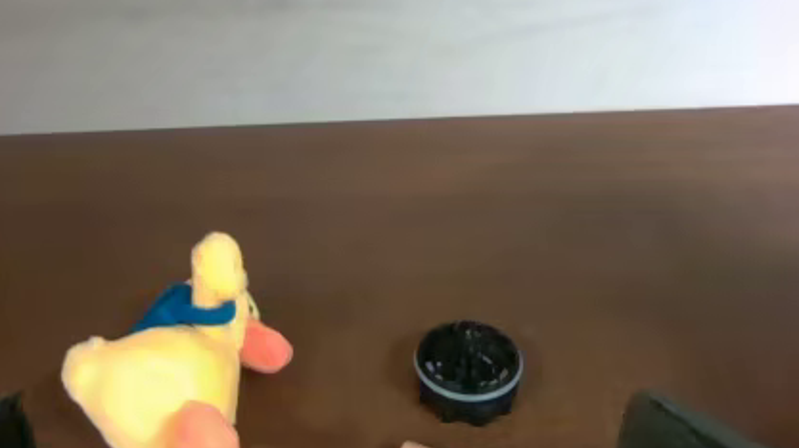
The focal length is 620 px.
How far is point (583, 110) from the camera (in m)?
0.593
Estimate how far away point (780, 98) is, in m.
0.562
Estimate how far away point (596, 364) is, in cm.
32.4
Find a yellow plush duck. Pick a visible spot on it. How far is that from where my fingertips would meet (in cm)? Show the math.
Where the fingertips would meet: pixel (324, 426), depth: about 9.5 cm
Yellow plush duck: pixel (150, 383), depth: about 26.7 cm
Forward = object depth - fingertip depth = 26.7 - 9.5 = 17.2 cm
Right of the fingertips: about -7.7 cm
Down from the fingertips: about 4.3 cm
Total distance = sqrt(forward^2 + right^2 + down^2) = sqrt(17.2^2 + (-7.7)^2 + 4.3^2) = 19.3 cm
